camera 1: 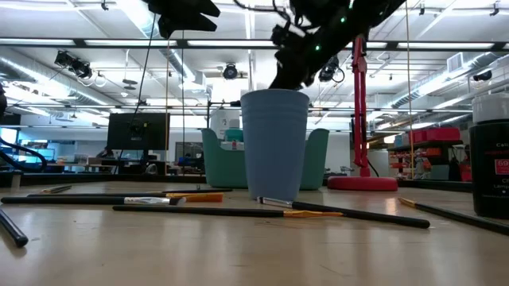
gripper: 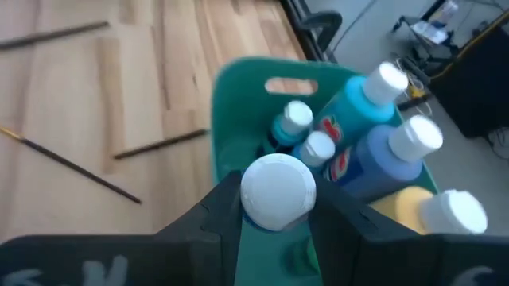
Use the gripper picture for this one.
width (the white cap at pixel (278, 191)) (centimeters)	3
